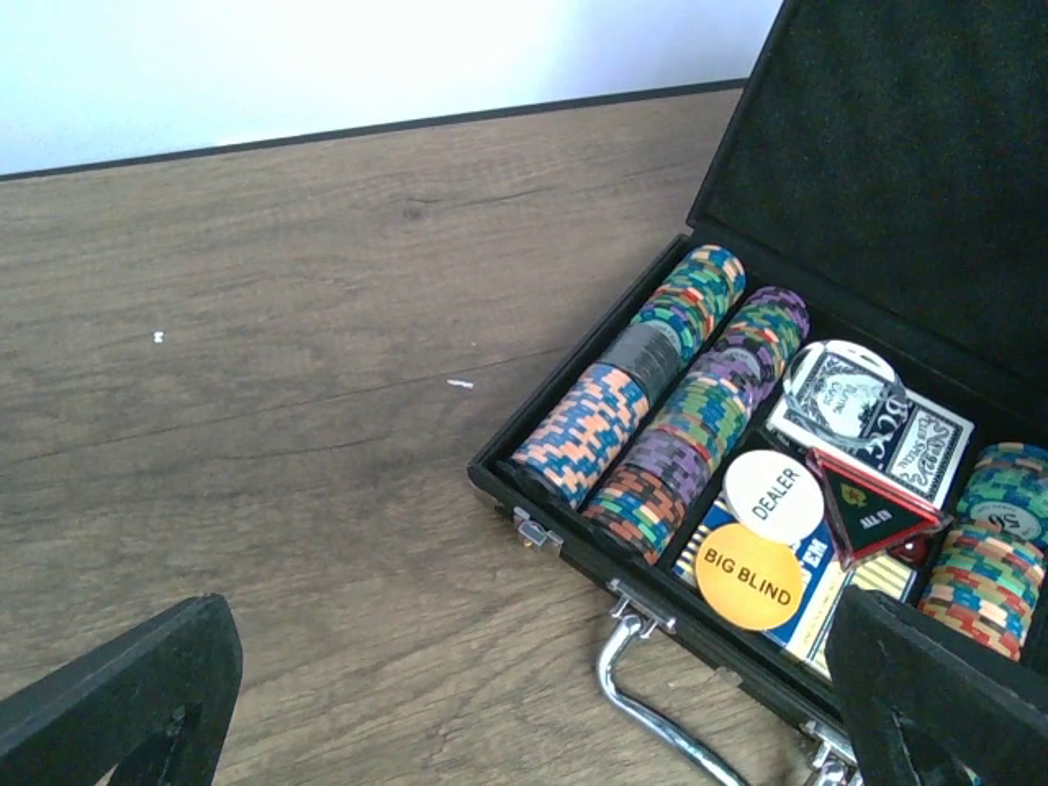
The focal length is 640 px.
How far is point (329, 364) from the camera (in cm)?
37.2
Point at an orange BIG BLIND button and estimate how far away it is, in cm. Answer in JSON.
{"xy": [747, 573], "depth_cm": 28.2}
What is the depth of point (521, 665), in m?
0.289
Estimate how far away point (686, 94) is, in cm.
52.7
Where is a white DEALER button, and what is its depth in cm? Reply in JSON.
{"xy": [773, 495], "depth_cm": 30.1}
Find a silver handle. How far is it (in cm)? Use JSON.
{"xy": [631, 629], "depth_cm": 27.5}
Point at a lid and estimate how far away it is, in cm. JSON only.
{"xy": [881, 156], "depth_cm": 32.7}
